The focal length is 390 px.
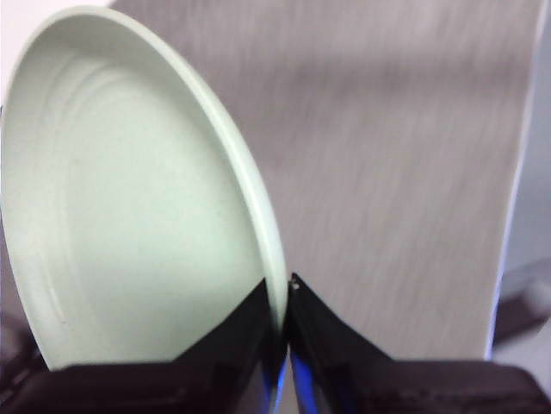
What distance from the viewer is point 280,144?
1.628ft

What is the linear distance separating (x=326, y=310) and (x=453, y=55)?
518 millimetres

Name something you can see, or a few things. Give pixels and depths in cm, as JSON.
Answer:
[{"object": "round pale-green plate", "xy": [129, 198], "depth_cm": 17.7}]

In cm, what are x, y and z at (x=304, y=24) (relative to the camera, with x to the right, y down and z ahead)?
(3.6, -29.6, 63.5)

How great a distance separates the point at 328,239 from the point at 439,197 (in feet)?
0.404

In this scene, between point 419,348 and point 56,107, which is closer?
point 56,107

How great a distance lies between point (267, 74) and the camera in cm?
58.4

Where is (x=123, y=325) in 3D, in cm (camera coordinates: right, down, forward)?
(-7.8, 5.8, 19.3)

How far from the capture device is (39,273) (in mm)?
208

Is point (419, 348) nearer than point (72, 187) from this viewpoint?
No

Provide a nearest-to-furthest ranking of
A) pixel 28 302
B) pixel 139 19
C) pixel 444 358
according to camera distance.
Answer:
pixel 28 302
pixel 444 358
pixel 139 19

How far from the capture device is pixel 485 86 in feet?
1.559

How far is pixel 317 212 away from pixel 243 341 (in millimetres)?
341

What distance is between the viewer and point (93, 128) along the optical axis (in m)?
0.179

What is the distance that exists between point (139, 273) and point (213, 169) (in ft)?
0.233

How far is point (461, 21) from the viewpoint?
55.0 centimetres

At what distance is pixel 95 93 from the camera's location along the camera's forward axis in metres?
0.169

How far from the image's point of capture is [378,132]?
0.472 metres
